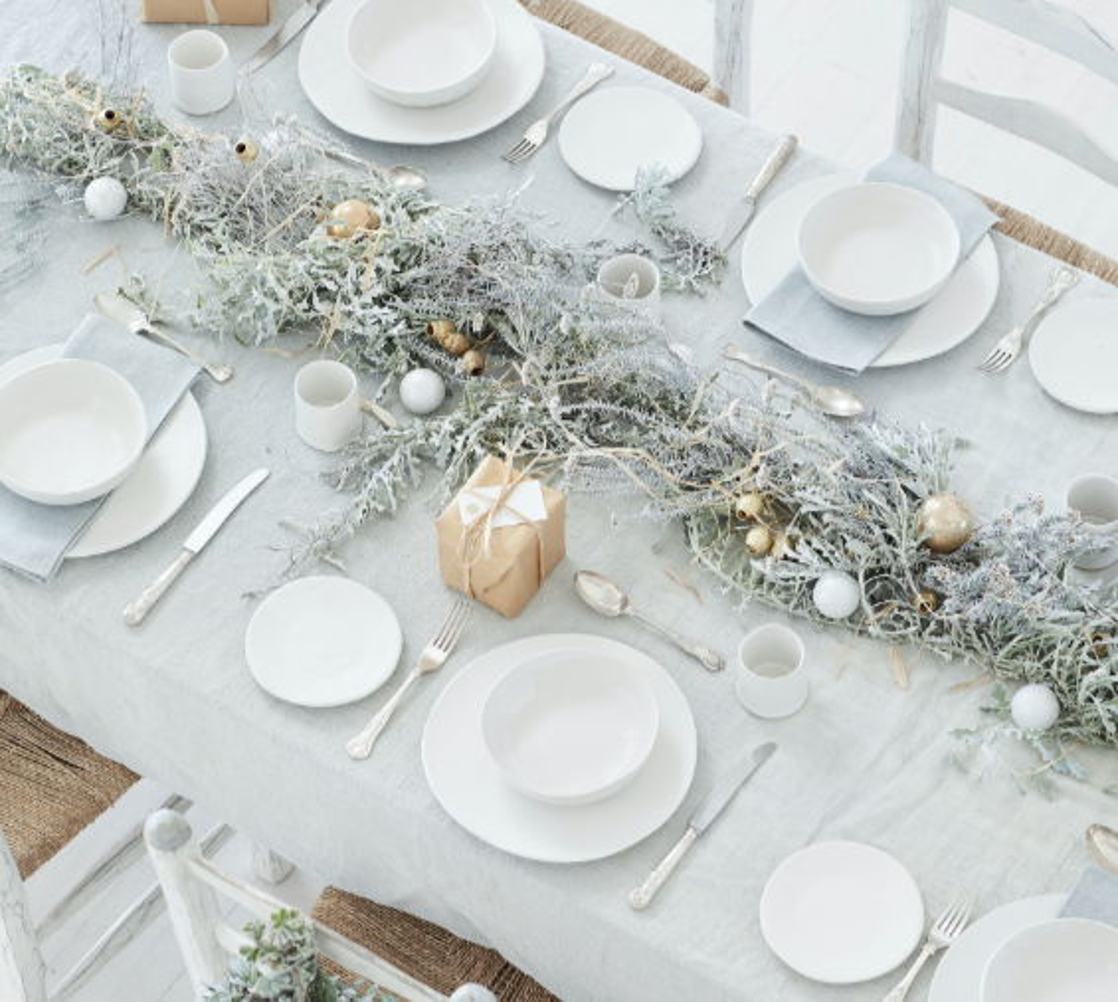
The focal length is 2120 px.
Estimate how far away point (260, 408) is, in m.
2.407
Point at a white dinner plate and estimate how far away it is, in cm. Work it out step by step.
Position in the image: (533, 816)
Opposite edges: (424, 753), (691, 779)
Size in pixels = √((691 - 424)² + (779 - 753)²) = 268 px
Actual size ≈ 26.5 cm
Depth = focal length · actual size / size in pixels = 2120 · 26.5 / 268 = 209.6 cm
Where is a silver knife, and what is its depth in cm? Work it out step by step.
Position in the image: (701, 822)
Opposite edges: (634, 905), (770, 741)
Size in pixels = √((770 - 634)² + (905 - 741)²) = 213 px
Actual size ≈ 21.0 cm
Depth = focal length · actual size / size in pixels = 2120 · 21.0 / 213 = 209.0 cm
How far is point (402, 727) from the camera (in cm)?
215.9
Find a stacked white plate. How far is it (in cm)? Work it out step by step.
Position in the image: (535, 743)
Opposite edges: (424, 749), (695, 747)
Size in pixels = √((695 - 424)² + (749 - 747)²) = 271 px
Actual size ≈ 27.0 cm
Depth = focal length · actual size / size in pixels = 2120 · 27.0 / 271 = 211.2 cm
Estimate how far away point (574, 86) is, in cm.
270.4
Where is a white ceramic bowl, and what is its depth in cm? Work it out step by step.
Position in the image: (570, 725)
Opposite edges: (481, 733), (657, 717)
Size in pixels = √((657 - 481)² + (733 - 717)²) = 177 px
Actual size ≈ 17.8 cm
Depth = focal length · actual size / size in pixels = 2120 · 17.8 / 177 = 213.2 cm
